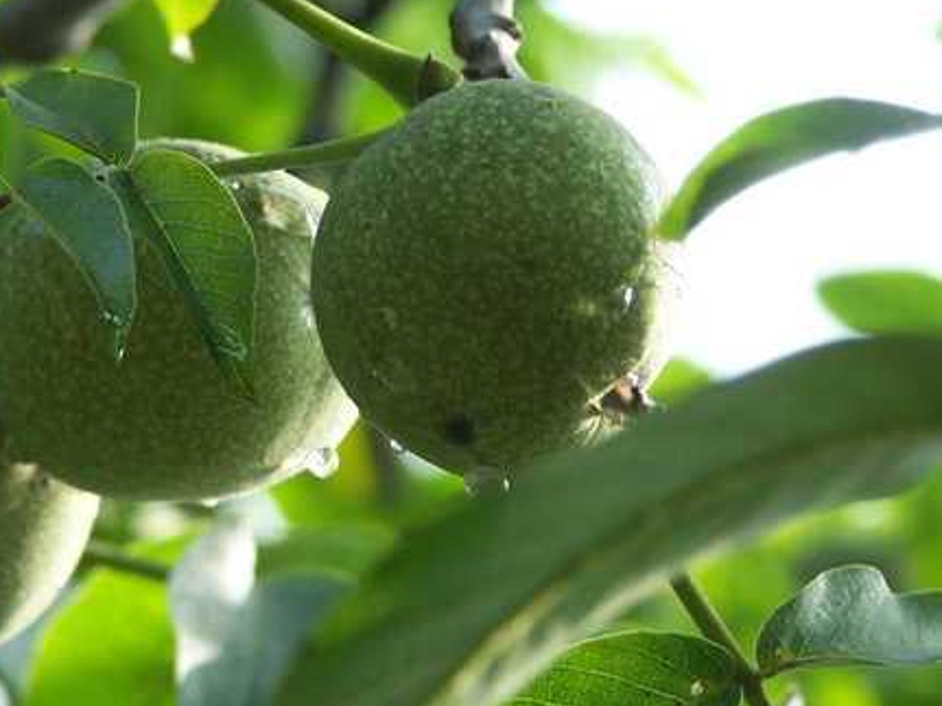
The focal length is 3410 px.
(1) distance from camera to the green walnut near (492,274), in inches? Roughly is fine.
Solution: About 16 inches.
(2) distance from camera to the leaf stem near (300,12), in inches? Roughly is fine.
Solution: About 18 inches.
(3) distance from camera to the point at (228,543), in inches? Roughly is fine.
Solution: About 20 inches.
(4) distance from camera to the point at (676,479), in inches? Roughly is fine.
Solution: About 13 inches.
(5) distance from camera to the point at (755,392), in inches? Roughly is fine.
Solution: About 13 inches.
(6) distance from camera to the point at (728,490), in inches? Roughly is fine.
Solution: About 13 inches.
